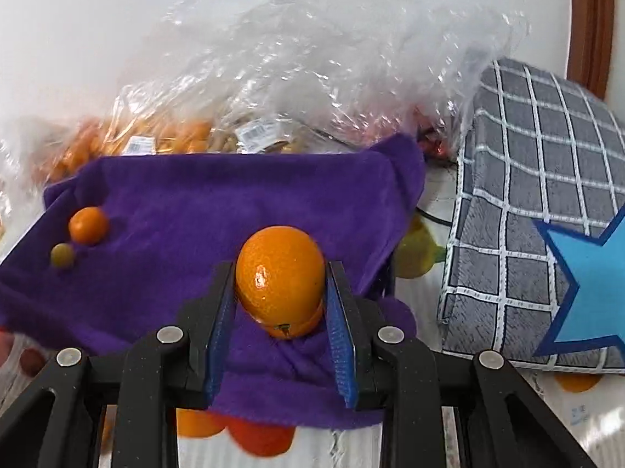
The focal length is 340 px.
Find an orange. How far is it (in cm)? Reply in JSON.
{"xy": [280, 266], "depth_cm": 10.4}
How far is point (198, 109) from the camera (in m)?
0.41
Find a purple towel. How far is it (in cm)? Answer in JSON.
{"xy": [180, 214], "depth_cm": 31.3}
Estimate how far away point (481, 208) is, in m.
0.22
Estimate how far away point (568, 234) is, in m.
0.18
